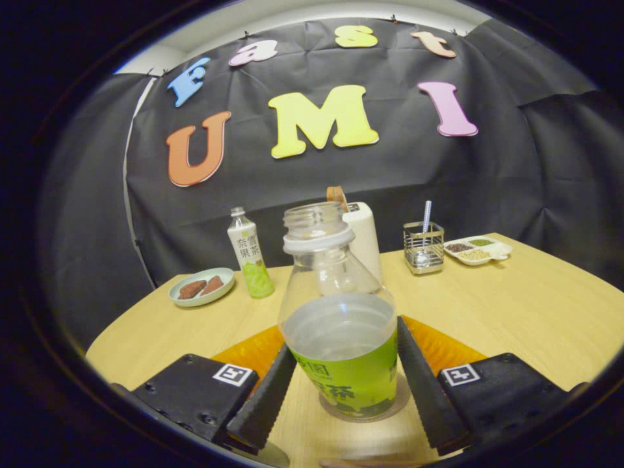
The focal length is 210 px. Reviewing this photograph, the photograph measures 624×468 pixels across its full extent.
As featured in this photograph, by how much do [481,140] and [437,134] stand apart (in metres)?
0.189

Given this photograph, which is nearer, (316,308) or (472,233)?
(316,308)

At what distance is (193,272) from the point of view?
27.78 inches

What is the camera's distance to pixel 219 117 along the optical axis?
582 millimetres

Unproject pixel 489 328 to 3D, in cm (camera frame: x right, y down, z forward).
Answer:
(23.5, 15.3, 17.8)

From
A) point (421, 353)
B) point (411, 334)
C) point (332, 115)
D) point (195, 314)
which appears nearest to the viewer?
point (421, 353)

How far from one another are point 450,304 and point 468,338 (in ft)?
0.314

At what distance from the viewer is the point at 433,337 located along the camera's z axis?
0.317 feet

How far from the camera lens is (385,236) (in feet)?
1.964

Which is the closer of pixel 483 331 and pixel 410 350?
pixel 410 350

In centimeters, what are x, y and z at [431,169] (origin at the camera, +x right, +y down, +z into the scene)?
(35.3, -23.0, 53.5)

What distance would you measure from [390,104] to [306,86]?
0.964 feet

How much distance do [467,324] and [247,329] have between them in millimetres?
354

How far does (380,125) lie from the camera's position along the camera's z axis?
53.4cm

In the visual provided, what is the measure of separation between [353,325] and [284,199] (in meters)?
0.555

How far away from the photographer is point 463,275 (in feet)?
1.100

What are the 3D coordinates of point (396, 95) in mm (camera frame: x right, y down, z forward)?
(247, -536, 500)

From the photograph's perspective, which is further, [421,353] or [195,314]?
[195,314]

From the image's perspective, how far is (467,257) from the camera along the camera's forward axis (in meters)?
0.373

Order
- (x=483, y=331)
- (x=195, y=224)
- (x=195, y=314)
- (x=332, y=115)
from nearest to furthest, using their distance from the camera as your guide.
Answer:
(x=483, y=331) < (x=195, y=314) < (x=332, y=115) < (x=195, y=224)

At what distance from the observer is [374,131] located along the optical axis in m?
0.541

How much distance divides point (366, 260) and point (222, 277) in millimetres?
420

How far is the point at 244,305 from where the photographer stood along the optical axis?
407 millimetres
